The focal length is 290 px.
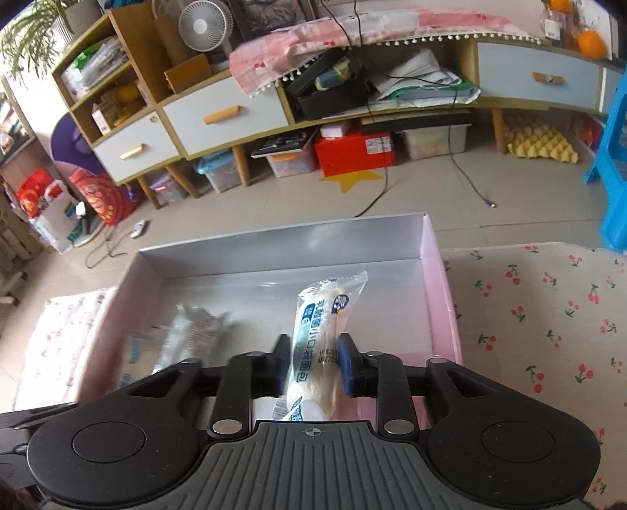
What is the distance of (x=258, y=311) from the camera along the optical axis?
216 millimetres

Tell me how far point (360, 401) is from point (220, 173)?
3.198ft

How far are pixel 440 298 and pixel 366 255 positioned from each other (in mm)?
72

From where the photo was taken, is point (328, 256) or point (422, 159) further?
point (422, 159)

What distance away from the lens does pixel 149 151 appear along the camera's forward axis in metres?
0.829

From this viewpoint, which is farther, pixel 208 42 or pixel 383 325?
pixel 208 42

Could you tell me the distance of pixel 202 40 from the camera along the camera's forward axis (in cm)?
62.9

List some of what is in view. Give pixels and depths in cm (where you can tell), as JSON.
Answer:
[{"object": "flat packet", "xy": [137, 353], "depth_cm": 19.0}, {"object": "cherry-print cloth", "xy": [541, 322], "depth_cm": 15.1}, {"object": "blurred silvery packet", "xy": [196, 330], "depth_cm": 18.5}, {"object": "clear wrapper", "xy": [319, 337]}, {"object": "box", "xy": [443, 298], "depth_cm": 14.4}]

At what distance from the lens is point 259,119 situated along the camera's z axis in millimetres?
740

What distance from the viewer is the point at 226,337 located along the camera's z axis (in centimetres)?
20.8

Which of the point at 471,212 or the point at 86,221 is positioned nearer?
the point at 471,212

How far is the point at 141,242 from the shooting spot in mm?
961

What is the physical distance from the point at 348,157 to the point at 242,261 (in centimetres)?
68.3

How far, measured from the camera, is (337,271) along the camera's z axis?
218mm

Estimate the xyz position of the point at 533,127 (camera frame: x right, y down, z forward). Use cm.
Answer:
(77.1, -50.6, 72.3)

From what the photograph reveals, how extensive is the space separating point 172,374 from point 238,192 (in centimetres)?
96.2

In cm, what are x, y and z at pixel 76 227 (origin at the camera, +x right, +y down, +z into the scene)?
(-130.4, -23.6, 119.9)

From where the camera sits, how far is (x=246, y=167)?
0.917 meters
